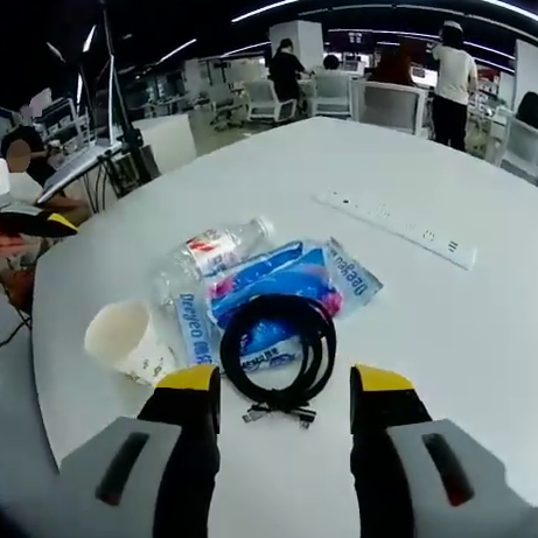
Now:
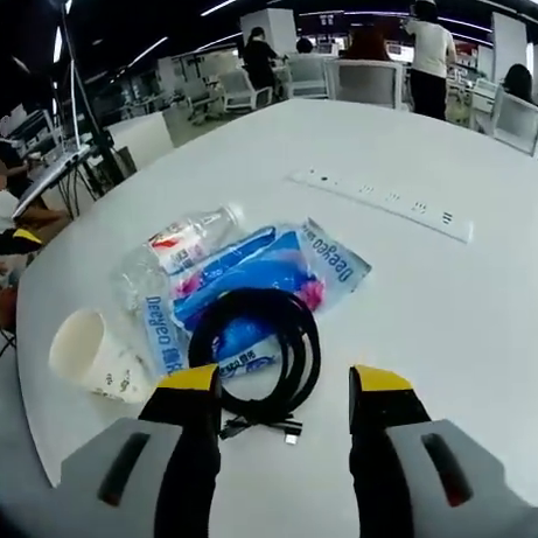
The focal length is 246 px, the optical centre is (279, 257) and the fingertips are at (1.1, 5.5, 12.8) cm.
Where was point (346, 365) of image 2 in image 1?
[348, 365]
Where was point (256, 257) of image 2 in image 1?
[285, 268]
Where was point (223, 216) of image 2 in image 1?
[254, 228]
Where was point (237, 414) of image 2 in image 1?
[259, 401]
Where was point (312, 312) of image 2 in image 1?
[332, 318]
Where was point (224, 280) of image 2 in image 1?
[256, 286]
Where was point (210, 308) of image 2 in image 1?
[241, 309]
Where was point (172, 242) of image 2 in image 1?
[209, 247]
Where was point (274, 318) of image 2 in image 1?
[297, 321]
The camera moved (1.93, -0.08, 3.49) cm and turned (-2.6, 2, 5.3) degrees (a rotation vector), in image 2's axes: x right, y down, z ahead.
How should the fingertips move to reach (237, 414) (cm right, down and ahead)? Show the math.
In image 1: (259, 401)
Lens distortion: too large to triangulate
Estimated depth ~ 15.8 cm
Right of the camera ~ -3.2 cm
Down from the camera ~ 12.0 cm
Offset = (right, down, depth) - fingertips = (-3.2, 12.0, 15.8) - (1.1, 5.5, 12.8) = (-4.3, 6.5, 3.0) cm
Would closing now pinch that exact spot? no
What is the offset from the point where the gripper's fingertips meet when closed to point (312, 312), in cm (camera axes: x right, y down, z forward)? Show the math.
In image 1: (332, 318)
Lens distortion: small
Without the rotation = (332, 318) rotated by (2.6, -2, -5.3) degrees = (327, 301)
Disparity in x = 327 - 312 = 15 px
Pixels from centre = 327 - 279 = 48 px
Depth = (focal length * move right - pixels from centre * move ahead) / disparity = (246 * 1.93 - 48 * 3.49) / 15 = (474.78 - 167.52) / 15 = 307.26 / 15 = 20.5 cm
Right of the camera = (x - centre x) * depth / focal length = (312 - 279) * 20.5 / 246 = 2.8 cm
Down from the camera = (y - centre y) * depth / focal length = (312 - 257) * 20.5 / 246 = 4.6 cm
Offset = (right, down, depth) - fingertips = (2.8, 4.6, 20.5) - (1.1, 5.5, 12.8) = (1.7, -0.9, 7.7) cm
Would closing now pinch that exact spot? no
